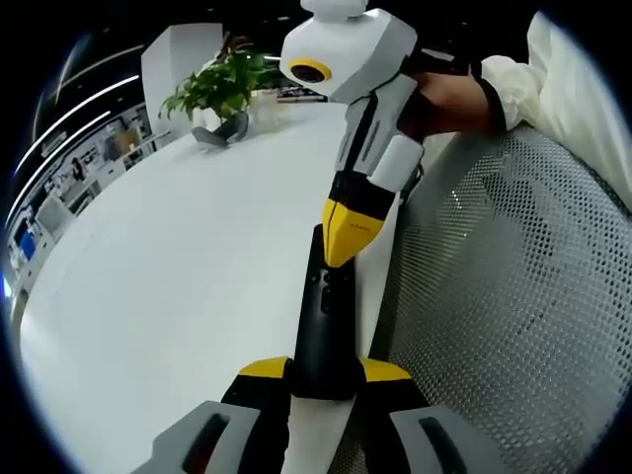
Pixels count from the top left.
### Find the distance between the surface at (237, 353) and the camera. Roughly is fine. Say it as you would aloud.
Thirteen centimetres.

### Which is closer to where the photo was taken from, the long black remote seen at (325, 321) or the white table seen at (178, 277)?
The long black remote.

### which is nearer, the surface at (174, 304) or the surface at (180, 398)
The surface at (180, 398).

